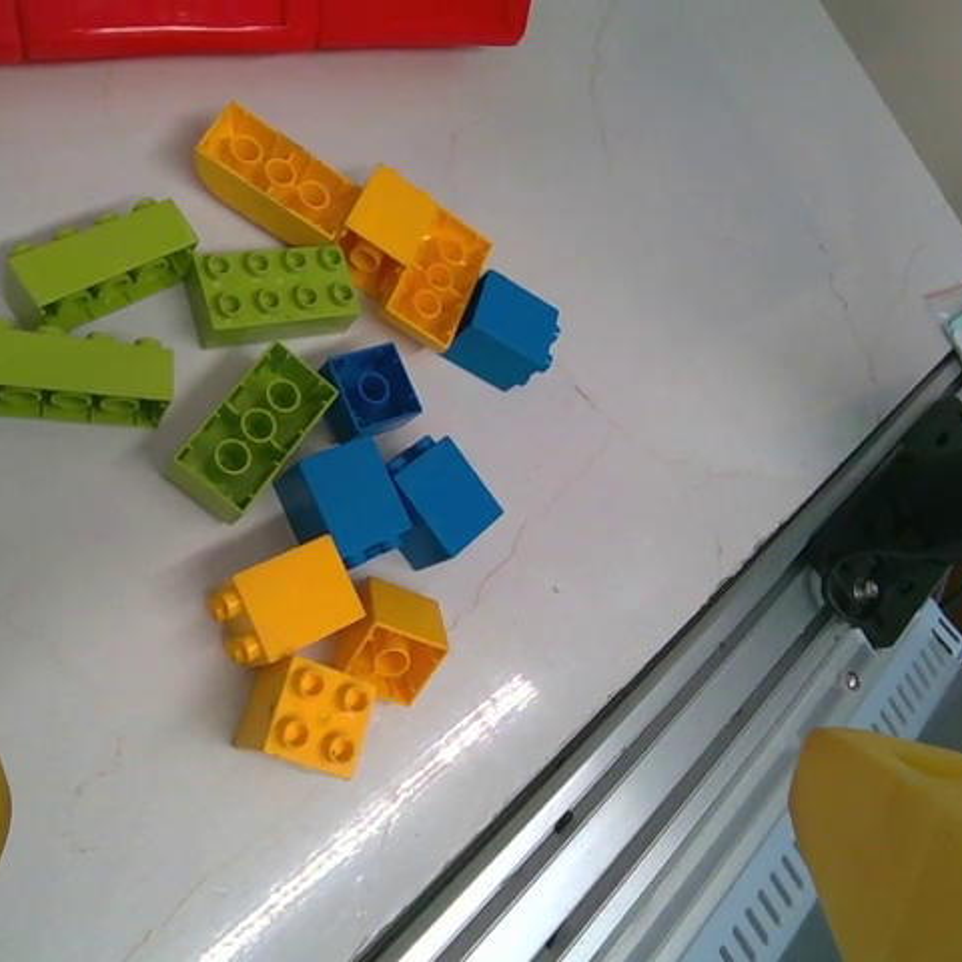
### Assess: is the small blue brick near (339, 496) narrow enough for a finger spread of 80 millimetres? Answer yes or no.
Yes

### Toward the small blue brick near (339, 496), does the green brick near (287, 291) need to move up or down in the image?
down

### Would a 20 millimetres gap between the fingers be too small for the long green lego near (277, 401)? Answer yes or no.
Yes

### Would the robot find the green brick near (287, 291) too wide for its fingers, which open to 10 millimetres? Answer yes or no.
Yes

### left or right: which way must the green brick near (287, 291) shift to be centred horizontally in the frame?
right

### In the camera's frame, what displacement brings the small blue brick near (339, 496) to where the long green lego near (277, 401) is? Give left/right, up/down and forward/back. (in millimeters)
left by 25, up by 36, forward by 22

